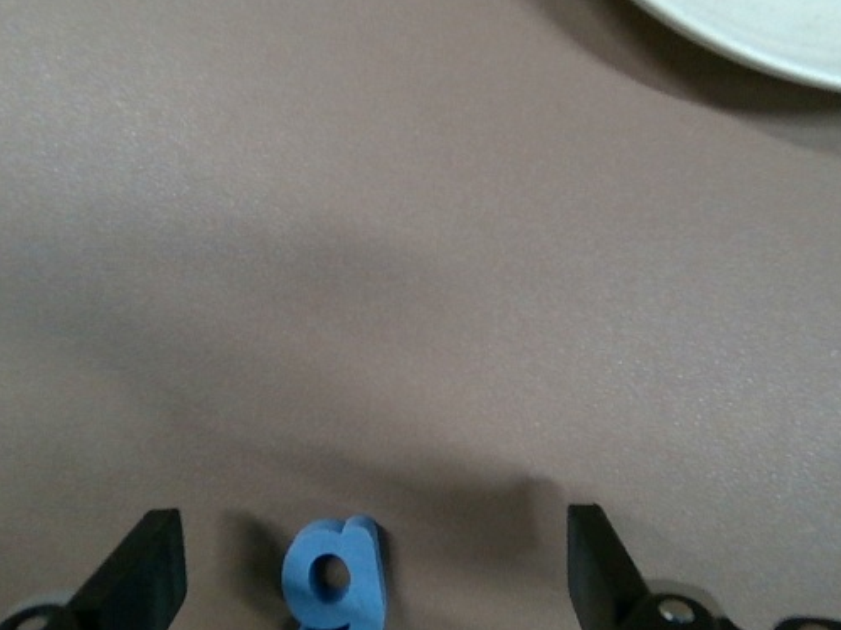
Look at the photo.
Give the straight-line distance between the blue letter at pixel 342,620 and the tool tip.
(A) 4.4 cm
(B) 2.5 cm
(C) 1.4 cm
(B)

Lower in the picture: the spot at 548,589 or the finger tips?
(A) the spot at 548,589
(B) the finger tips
(A)

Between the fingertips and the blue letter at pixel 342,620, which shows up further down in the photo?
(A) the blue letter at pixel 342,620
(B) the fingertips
(A)

